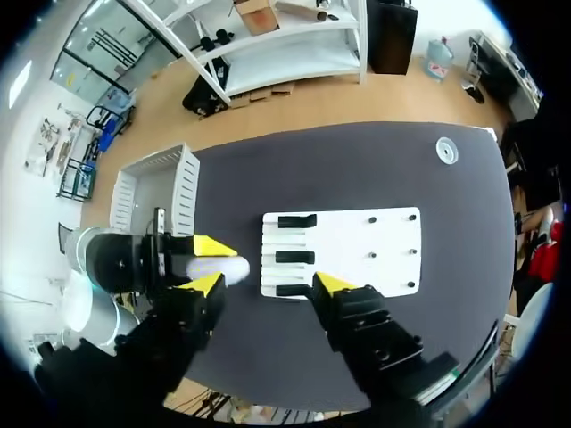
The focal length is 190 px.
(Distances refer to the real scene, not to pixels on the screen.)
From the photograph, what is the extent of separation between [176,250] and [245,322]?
24.6 cm

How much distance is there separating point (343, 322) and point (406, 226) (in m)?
0.29

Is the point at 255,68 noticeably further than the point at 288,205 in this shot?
Yes

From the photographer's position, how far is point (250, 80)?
1.25m

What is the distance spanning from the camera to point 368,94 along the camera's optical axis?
110.4 cm

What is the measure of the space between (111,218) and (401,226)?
2.465ft

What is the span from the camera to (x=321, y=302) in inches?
3.66

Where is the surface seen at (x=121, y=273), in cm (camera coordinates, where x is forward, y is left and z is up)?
(14.1, 16.0, -6.8)

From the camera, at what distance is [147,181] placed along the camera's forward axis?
506 mm

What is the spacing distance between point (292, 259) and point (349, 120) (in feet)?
3.81

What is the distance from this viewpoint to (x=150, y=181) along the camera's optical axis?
0.50 m

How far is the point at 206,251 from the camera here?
175 millimetres

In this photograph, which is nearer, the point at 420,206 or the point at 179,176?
the point at 420,206

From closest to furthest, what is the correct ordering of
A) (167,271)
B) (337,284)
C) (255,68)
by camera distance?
(337,284) < (167,271) < (255,68)

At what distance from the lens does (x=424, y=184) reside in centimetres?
27.8

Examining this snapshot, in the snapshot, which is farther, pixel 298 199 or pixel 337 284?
pixel 298 199

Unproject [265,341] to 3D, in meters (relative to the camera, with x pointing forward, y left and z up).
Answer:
(0.312, 0.018, -0.268)

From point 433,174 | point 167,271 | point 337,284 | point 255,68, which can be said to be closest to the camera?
point 337,284

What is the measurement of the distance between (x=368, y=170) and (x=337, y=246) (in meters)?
0.15

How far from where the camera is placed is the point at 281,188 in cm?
36.3

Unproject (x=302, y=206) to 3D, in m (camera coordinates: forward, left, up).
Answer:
(0.344, -0.050, 0.003)

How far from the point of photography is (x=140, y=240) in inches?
7.14

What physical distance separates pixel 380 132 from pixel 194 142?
1.55 meters
